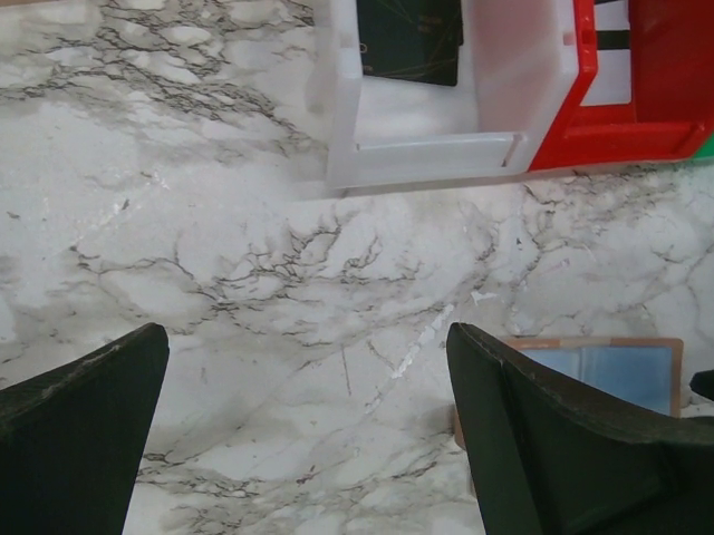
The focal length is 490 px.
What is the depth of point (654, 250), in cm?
34.0
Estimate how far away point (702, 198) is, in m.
0.349
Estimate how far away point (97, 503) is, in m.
0.103
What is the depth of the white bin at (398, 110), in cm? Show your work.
Physical size ≈ 14.0 cm
Edge pixels: (307, 94), (567, 94)
Size in pixels = 567 - 307 = 260 px
Distance from the camera = focal length × physical size / size in pixels = 490 × 14.0 / 260 = 26.4 cm
